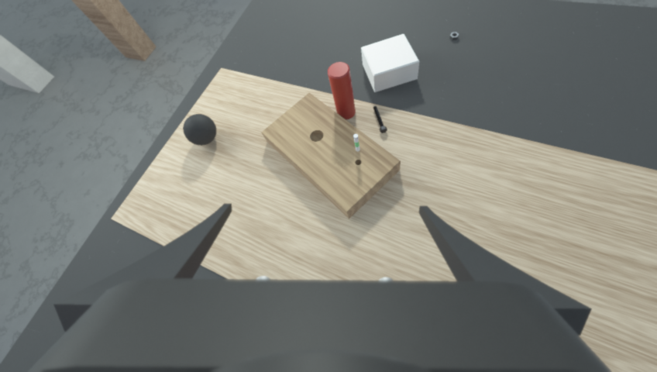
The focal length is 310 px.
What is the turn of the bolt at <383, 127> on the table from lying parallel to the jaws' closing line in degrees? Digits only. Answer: 77
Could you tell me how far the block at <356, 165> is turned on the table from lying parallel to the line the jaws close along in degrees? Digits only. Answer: 47
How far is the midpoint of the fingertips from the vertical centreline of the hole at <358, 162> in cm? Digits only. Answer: 10.4
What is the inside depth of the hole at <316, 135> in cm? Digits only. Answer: 0.8
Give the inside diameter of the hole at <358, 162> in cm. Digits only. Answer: 0.7
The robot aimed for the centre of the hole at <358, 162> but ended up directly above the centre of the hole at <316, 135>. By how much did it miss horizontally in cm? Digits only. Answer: 6.1
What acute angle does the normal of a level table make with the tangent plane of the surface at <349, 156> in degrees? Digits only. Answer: 90
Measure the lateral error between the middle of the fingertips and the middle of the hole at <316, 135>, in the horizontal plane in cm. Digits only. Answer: 14.7
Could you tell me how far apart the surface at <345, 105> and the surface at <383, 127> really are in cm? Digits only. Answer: 5.2
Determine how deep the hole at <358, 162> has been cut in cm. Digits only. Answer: 1.1
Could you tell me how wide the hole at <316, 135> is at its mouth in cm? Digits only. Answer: 1.6
